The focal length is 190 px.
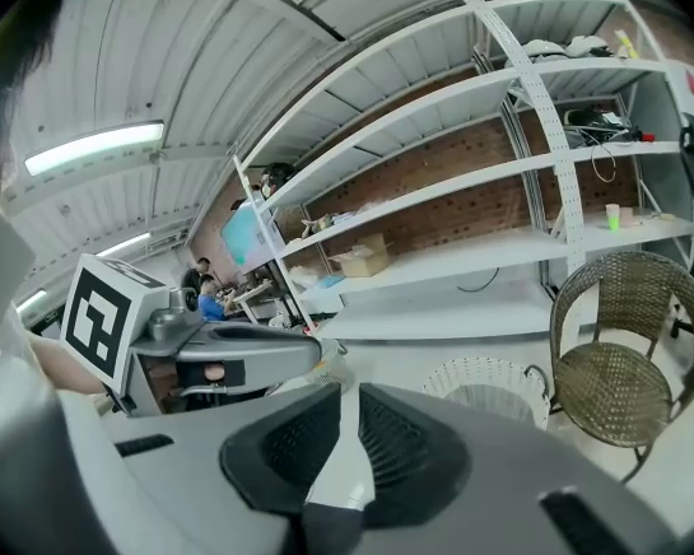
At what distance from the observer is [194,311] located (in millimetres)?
139

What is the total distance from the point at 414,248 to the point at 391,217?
34.8 cm

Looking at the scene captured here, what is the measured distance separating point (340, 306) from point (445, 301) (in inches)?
48.01

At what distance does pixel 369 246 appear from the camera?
57.89 inches

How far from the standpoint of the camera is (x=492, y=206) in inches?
47.54

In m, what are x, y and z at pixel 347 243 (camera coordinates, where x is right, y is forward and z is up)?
(0.000, 1.995, 0.353)

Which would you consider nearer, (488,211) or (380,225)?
(488,211)

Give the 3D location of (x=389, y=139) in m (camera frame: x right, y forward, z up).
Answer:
(0.271, 1.116, 0.913)

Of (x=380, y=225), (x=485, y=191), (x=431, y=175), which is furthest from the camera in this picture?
(x=380, y=225)

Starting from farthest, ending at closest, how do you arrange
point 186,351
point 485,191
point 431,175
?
point 431,175 > point 485,191 > point 186,351

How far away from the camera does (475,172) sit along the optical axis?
0.718 meters

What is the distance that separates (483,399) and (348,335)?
113.9 centimetres

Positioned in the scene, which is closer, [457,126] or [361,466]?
[361,466]

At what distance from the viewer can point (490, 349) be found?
0.995m

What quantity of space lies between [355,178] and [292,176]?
597 millimetres

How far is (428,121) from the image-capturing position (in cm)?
96.0

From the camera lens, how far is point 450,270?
966 mm

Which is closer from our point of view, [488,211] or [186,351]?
[186,351]

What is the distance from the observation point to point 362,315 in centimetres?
184.0

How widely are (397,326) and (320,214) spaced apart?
1.397m

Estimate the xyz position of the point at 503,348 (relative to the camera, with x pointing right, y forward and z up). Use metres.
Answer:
(0.981, 0.952, -0.427)

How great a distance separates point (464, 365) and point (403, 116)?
113.4cm

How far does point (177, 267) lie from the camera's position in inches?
176.72
